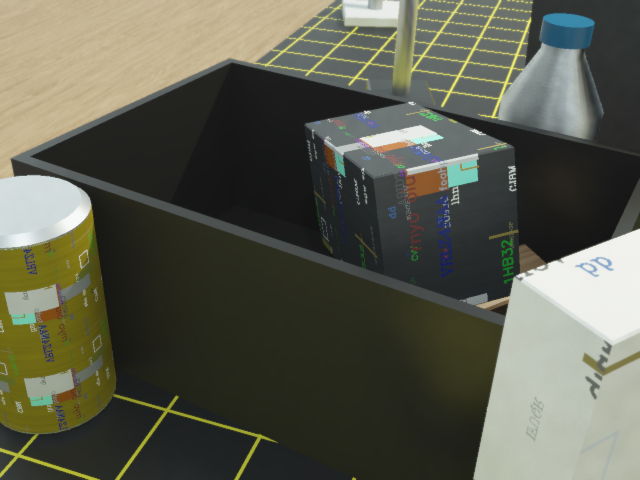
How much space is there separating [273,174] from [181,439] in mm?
236

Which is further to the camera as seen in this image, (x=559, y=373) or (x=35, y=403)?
(x=35, y=403)

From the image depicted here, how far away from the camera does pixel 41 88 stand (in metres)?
3.119

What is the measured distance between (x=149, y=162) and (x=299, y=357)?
0.200 metres

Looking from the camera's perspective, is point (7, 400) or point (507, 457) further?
point (7, 400)

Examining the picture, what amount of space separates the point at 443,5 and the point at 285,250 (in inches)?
36.34

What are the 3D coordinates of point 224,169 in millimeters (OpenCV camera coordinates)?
(-72, -53, 579)

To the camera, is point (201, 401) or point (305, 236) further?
point (305, 236)

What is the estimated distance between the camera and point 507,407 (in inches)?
9.82

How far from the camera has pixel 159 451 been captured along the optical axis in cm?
39.3

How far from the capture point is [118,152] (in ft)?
1.539

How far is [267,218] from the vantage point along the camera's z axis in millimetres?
593

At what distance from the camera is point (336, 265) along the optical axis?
0.328 metres

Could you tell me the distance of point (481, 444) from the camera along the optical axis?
0.267 metres

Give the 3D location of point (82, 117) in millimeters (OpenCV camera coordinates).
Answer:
(-895, -462, 2881)

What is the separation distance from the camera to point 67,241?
350 millimetres

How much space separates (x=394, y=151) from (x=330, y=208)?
7.6 centimetres
